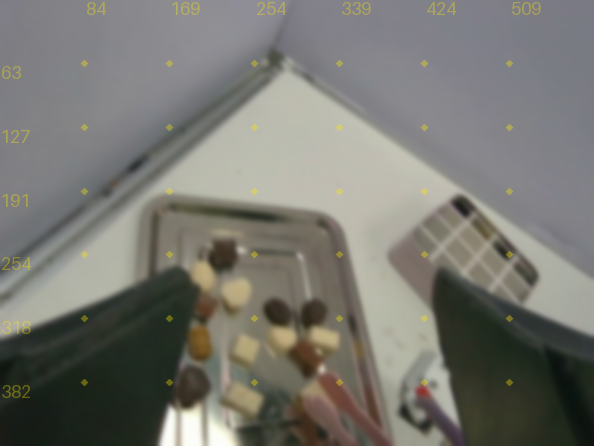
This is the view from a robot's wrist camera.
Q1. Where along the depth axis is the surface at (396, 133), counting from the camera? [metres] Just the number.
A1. 0.765

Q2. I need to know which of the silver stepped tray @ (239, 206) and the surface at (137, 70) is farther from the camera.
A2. silver stepped tray @ (239, 206)

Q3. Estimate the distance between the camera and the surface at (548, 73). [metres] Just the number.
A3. 0.602

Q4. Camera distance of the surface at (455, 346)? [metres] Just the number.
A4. 0.117

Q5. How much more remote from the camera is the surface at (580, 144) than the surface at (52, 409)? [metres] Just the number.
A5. 0.567

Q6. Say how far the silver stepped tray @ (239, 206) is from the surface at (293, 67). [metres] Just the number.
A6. 0.386

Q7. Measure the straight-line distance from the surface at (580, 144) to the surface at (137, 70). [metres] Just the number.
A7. 0.679

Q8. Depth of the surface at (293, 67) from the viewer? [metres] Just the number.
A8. 0.773

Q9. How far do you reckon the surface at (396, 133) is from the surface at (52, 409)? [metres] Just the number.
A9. 0.757

